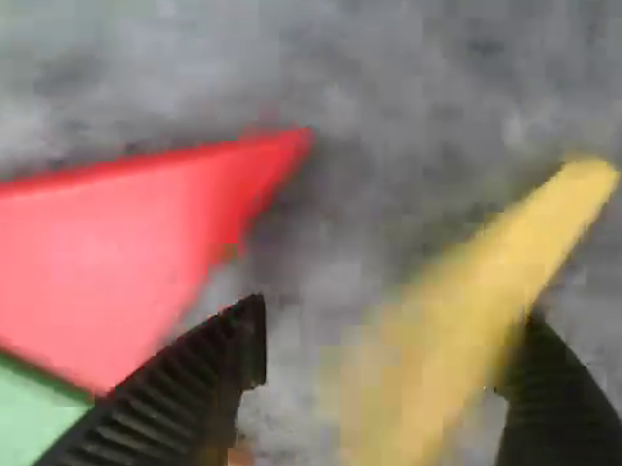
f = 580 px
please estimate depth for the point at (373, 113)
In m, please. 0.097 m.
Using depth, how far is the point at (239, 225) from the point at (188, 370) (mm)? 27 mm.
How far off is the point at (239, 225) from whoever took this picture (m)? 0.099 m.
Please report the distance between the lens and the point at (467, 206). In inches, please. 4.1 in.
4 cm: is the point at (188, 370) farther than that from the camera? Yes.
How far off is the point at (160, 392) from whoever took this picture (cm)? 9.5 cm.
